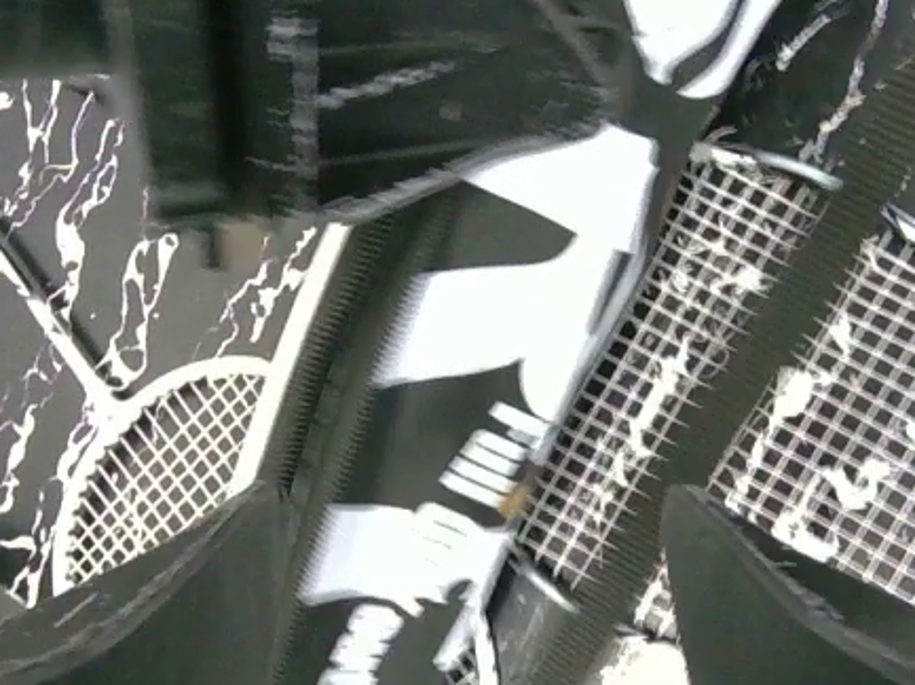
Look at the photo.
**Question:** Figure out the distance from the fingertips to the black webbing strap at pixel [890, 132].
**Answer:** 268 mm.

